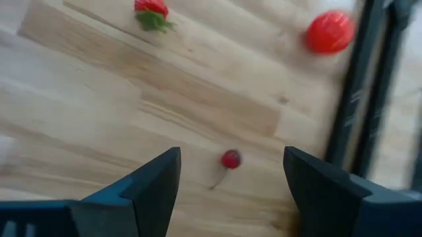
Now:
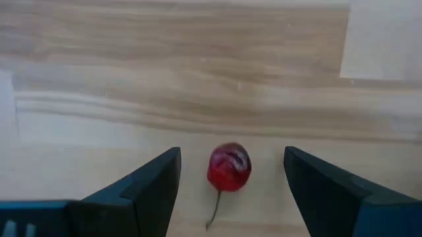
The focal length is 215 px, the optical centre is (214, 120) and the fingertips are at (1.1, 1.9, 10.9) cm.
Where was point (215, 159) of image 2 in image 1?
[229, 151]
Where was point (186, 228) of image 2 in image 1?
[194, 187]
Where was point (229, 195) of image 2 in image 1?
[230, 171]
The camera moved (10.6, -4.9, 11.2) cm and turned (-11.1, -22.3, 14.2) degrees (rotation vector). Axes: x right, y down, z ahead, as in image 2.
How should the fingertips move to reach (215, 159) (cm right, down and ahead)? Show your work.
Match in image 1: (229, 151)
Lens distortion: small
Without the rotation = (229, 151) rotated by (11.1, 22.3, -14.2) degrees = (322, 94)
Disparity in x = 322 - 215 = 107 px
Pixels from centre = 322 - 214 = 108 px
Depth = (focal length · move right - pixels from centre · move ahead) / disparity = (215 · 10.6 - 108 · 11.2) / 107 = (2279 - 1209.6) / 107 = 1069.4 / 107 = 10.0 cm
Right of the camera = (x - centre x) · depth / focal length = (215 - 214) · 10.0 / 215 = 0.0 cm
Down from the camera = (y - centre y) · depth / focal length = (159 - 120) · 10.0 / 215 = 1.8 cm
Offset = (right, down, depth) - fingertips = (0.0, 1.8, 10.0) - (1.1, 1.9, 10.9) = (-1.1, -0.1, -0.9) cm
Between the fingers? yes
